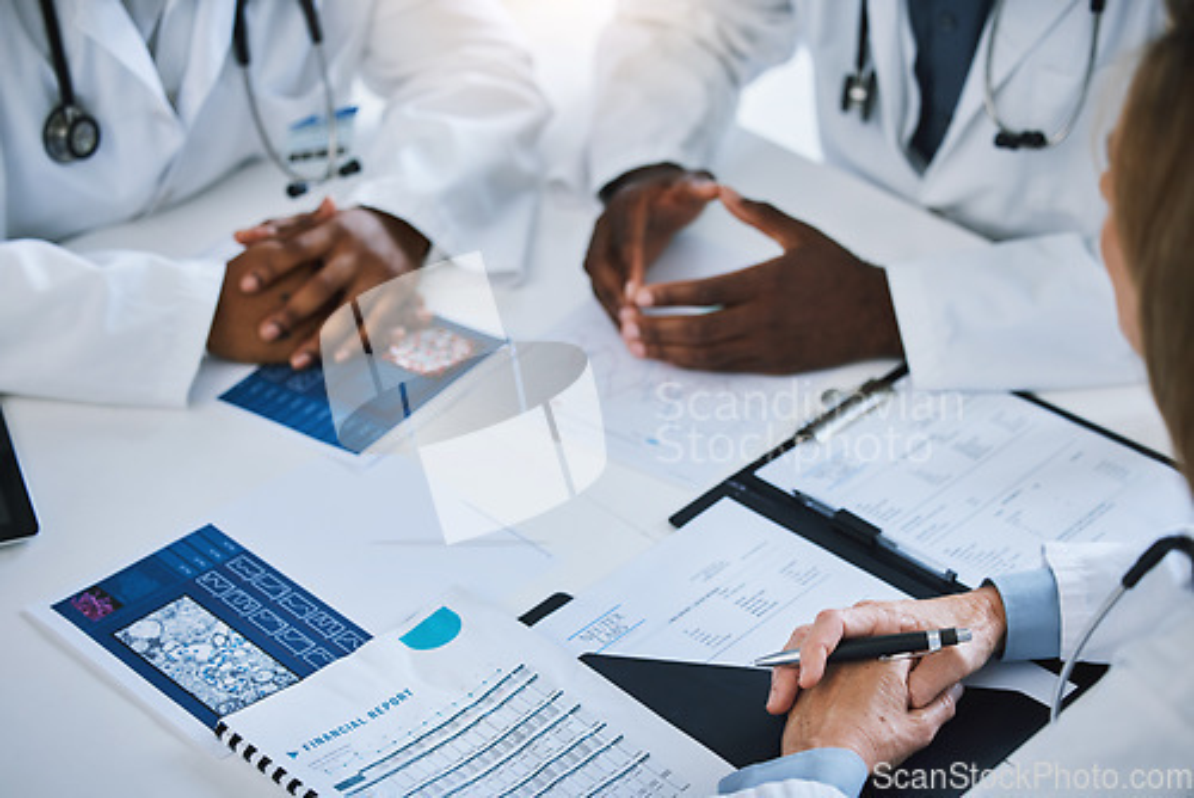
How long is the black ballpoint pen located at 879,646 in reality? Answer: 0.13 m
